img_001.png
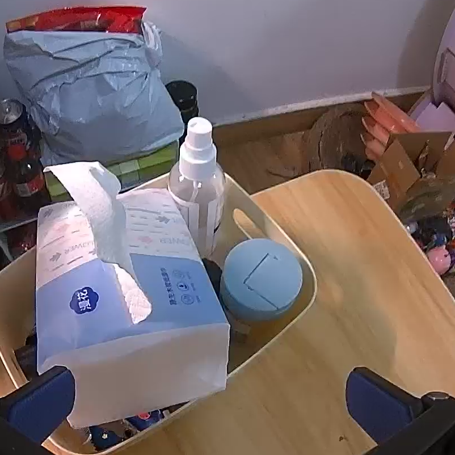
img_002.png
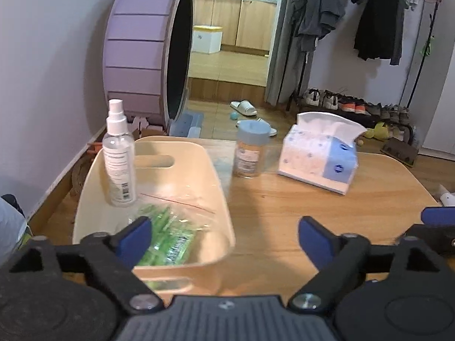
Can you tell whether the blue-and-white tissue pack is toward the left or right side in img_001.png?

left

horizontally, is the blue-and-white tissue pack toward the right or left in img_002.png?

right

